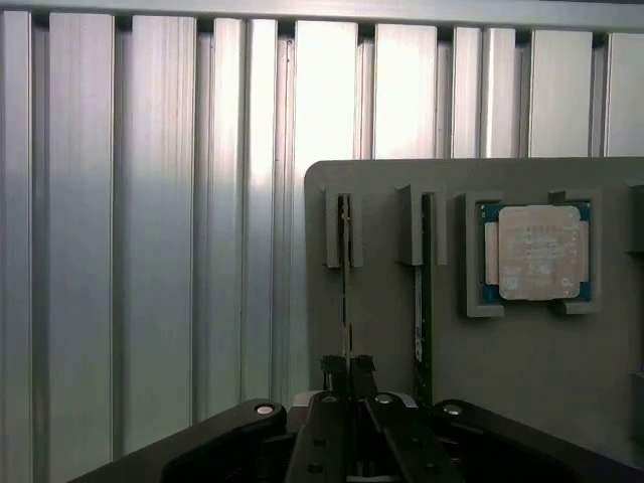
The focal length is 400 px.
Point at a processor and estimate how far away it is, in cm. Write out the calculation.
Location: (538, 253)
Edges: (484, 253), (589, 253)
Span in the image = 589 - 484 = 105 px
Real span ≈ 4.9 cm
Depth = focal length · real span / span in the image = 400 · 4.9 / 105 = 18.7 cm
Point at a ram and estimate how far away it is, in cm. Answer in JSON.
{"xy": [344, 273], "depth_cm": 16.6}
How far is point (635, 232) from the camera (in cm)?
18.9
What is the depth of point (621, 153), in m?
0.198
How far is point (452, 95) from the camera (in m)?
0.197
